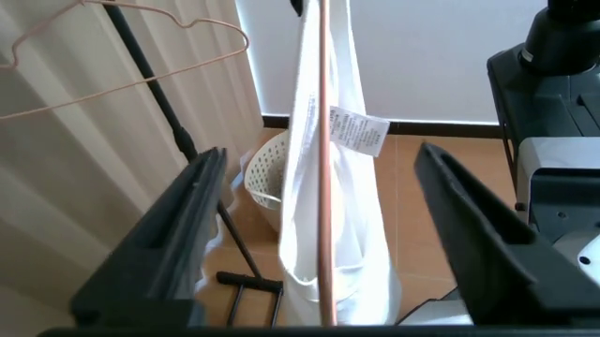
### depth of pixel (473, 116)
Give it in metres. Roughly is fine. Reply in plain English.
Roughly 1.5 metres from the viewpoint.

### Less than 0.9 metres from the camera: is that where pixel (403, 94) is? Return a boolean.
false

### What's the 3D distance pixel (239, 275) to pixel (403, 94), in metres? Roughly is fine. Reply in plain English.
Roughly 1.1 metres in a straight line.

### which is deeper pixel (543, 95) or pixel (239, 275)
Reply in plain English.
It's pixel (239, 275).

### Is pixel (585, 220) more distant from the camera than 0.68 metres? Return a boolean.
false

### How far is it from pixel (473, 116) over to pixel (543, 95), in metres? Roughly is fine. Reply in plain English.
That's roughly 1.2 metres.

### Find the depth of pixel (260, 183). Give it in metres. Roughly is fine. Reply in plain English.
1.3 metres.

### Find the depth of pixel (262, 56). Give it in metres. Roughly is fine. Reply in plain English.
Depth: 1.5 metres.

